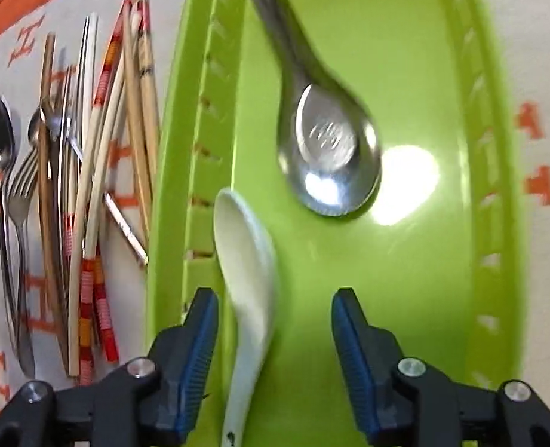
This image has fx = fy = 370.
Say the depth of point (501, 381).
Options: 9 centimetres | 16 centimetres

9 centimetres

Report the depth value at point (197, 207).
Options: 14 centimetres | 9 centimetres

14 centimetres

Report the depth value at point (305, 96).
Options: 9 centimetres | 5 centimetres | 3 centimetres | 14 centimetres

14 centimetres

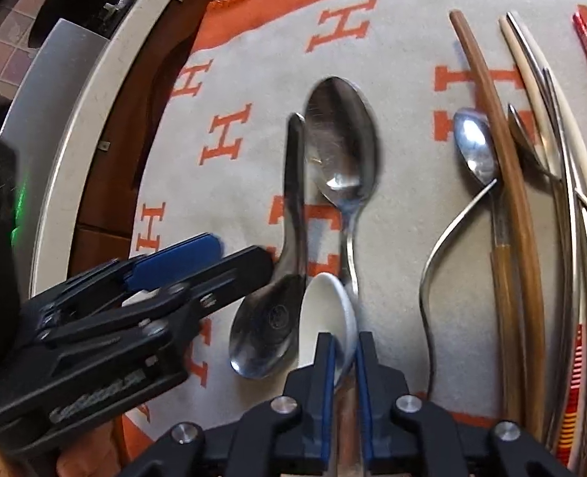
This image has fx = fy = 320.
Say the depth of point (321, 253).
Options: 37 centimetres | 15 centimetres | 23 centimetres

15 centimetres

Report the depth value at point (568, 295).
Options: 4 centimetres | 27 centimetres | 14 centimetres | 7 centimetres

7 centimetres

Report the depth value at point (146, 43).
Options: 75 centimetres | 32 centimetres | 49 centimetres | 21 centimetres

32 centimetres

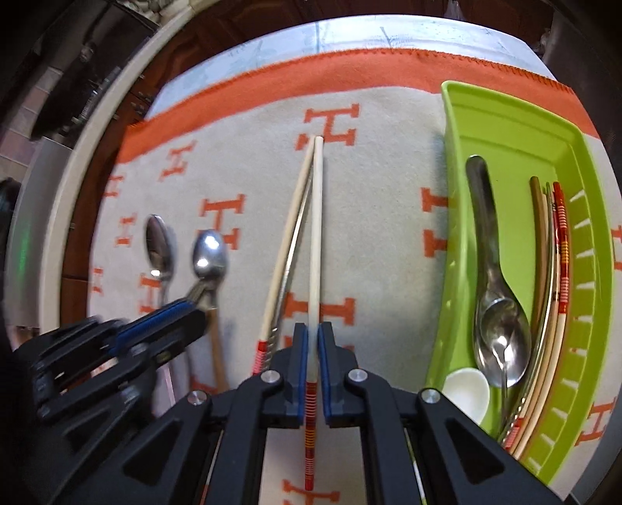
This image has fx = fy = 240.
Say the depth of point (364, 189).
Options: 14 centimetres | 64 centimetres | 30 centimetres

14 centimetres

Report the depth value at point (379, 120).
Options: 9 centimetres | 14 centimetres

14 centimetres

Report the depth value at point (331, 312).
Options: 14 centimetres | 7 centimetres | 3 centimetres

14 centimetres

